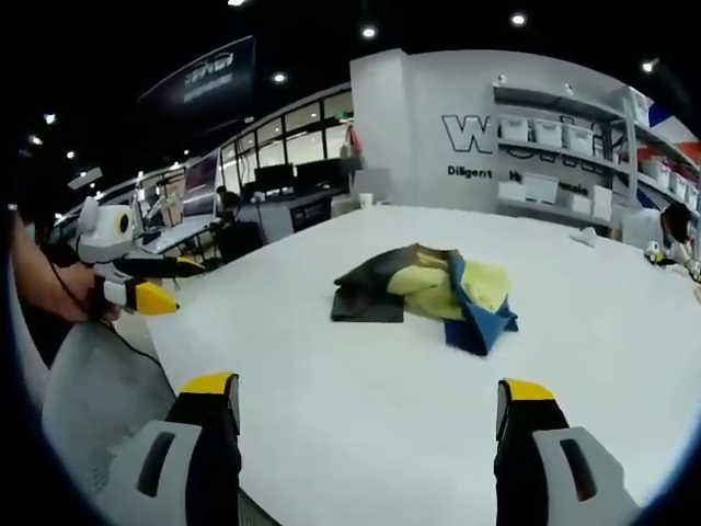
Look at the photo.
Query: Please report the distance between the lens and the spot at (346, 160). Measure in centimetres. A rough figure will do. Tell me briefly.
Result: The depth of the spot at (346, 160) is 254 centimetres.
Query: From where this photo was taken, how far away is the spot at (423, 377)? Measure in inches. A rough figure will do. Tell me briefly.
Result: The camera is separated from the spot at (423, 377) by 9 inches.
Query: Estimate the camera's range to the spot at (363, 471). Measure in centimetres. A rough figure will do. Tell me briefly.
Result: Along the camera's viewing axis, the spot at (363, 471) is 14 centimetres out.
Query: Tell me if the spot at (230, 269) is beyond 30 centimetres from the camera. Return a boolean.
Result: true
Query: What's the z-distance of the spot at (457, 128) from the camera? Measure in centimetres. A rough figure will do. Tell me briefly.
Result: In camera coordinates, the spot at (457, 128) has a depth of 213 centimetres.
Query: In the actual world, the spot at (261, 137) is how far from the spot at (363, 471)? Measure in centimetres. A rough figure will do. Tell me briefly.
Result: The spot at (363, 471) lies at a distance from the spot at (261, 137) of about 574 centimetres.
